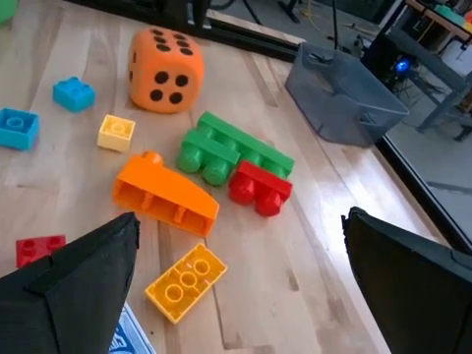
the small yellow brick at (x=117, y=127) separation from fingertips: 266 mm.
